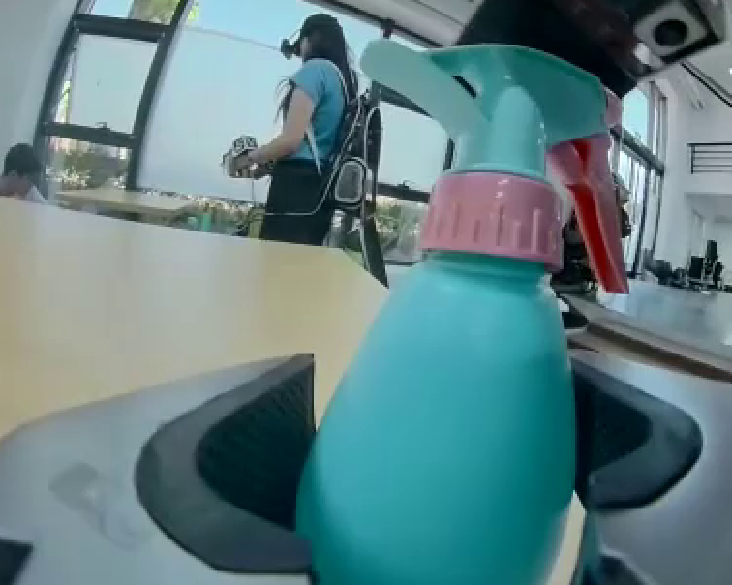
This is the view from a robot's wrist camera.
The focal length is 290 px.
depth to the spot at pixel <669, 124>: 3.5 meters
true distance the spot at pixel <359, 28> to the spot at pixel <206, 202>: 2.0 meters
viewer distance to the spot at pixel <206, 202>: 2.1 meters
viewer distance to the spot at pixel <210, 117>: 1.9 meters
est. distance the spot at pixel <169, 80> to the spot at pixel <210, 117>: 0.4 meters
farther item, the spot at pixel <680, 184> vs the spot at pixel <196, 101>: the spot at pixel <680, 184>
